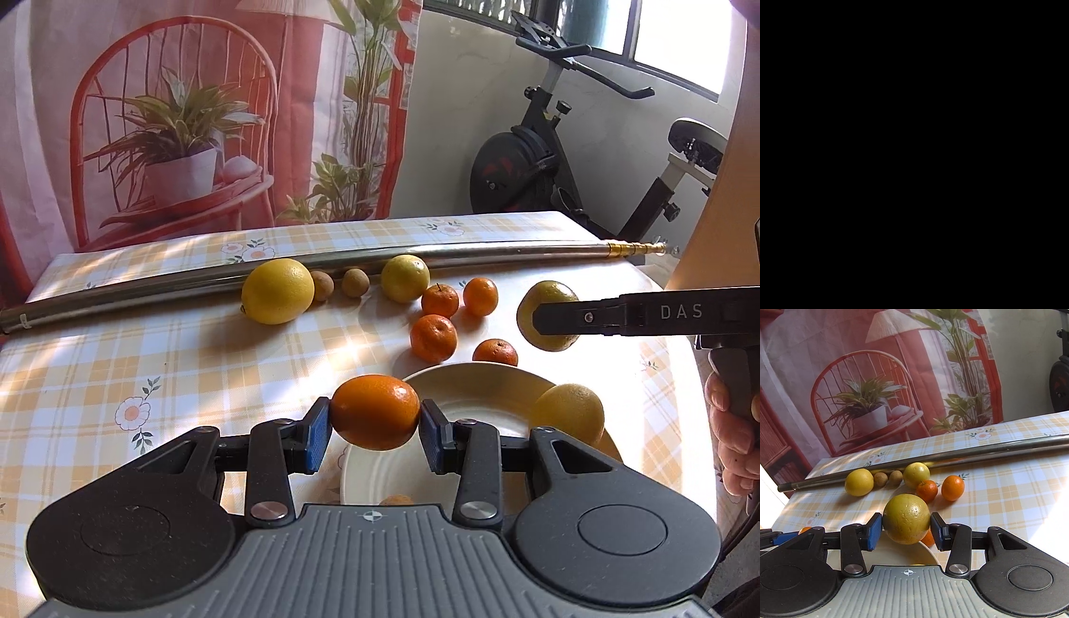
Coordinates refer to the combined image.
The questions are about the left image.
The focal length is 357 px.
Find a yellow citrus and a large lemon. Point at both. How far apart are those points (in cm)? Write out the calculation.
Yellow citrus: pixel (405, 279), depth: about 32.5 cm
Large lemon: pixel (279, 290), depth: about 27.5 cm
Offset across the image: about 10.6 cm
Depth offset = 32.5 - 27.5 = 5.0 cm
Straight-line distance = sqrt(offset across the image^2 + depth offset^2) = sqrt(10.6^2 + 5.0^2) = 11.7 cm
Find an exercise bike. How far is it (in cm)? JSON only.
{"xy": [560, 163], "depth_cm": 98.8}
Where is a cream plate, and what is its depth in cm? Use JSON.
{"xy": [480, 381], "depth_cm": 25.2}
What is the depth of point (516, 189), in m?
1.171
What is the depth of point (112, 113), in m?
0.346
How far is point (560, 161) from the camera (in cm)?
98.7
